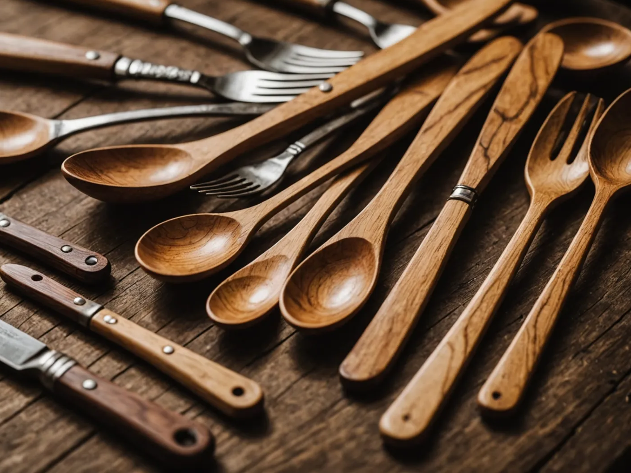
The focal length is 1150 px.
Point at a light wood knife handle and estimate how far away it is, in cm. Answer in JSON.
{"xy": [144, 343], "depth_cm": 45.9}
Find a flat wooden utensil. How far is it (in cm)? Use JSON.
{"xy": [454, 214], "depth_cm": 49.5}
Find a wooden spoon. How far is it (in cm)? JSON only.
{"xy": [20, 129], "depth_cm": 56.0}
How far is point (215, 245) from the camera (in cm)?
49.8
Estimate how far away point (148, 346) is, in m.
0.458
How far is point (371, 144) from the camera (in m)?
0.531
